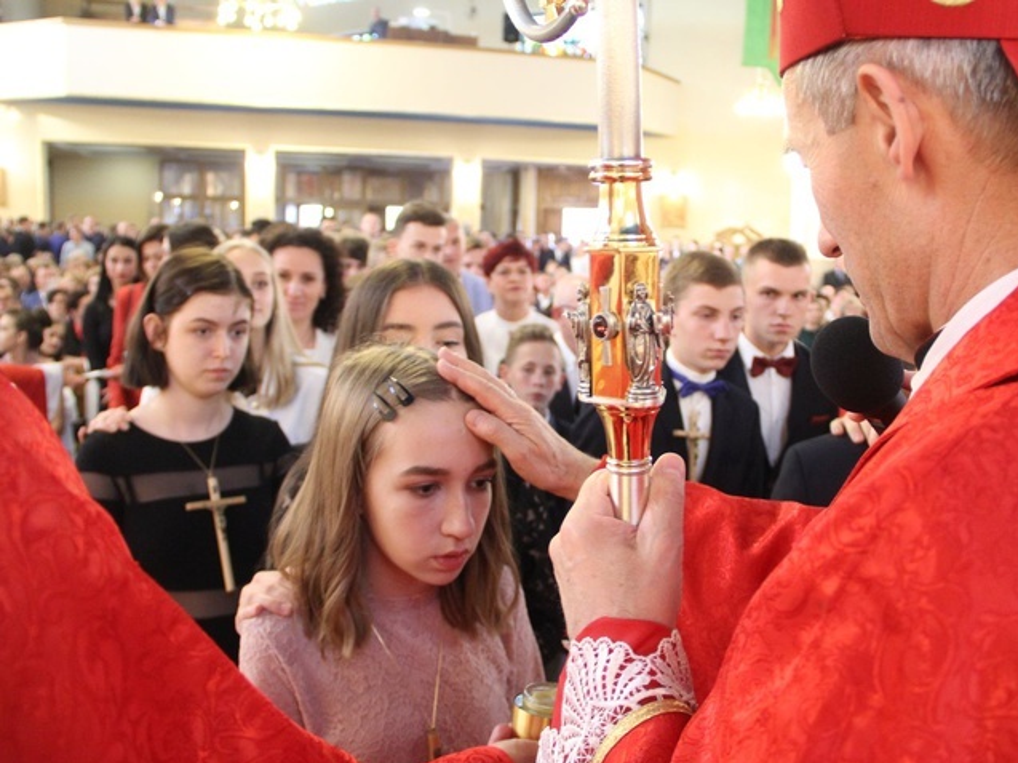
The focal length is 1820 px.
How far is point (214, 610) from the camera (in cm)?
267.4
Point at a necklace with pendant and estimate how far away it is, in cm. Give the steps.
Location: (216, 511)
Edge pixels: (213, 442), (232, 591)
Span in pixels = √((232 - 213)² + (591 - 442)²) = 150 px
Physical span ≈ 22.1 cm
Distance from the camera = focal length × physical span / span in pixels = 1820 × 22.1 / 150 = 268.1 cm
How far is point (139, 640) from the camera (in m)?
1.496
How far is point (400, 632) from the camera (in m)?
2.176
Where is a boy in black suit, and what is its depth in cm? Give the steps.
Location: (697, 387)
Edge pixels: (697, 253), (703, 483)
Span in pixels = √((703 - 697)² + (483 - 253)²) = 230 px
Physical span ≈ 43.9 cm
Distance from the camera = focal length × physical span / span in pixels = 1820 × 43.9 / 230 = 347.4 cm
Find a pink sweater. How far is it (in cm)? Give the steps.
Location: (393, 680)
Edge pixels: (250, 680), (540, 677)
Span in pixels = √((540 - 250)² + (680 - 677)²) = 290 px
Physical span ≈ 34.0 cm
Distance from the camera = focal length × physical span / span in pixels = 1820 × 34.0 / 290 = 213.4 cm
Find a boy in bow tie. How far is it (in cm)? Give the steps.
Location: (779, 347)
Edge pixels: (769, 239), (775, 472)
Span in pixels = √((775 - 769)² + (472 - 239)²) = 233 px
Physical span ≈ 49.2 cm
Distance from the camera = focal length × physical span / span in pixels = 1820 × 49.2 / 233 = 384.3 cm
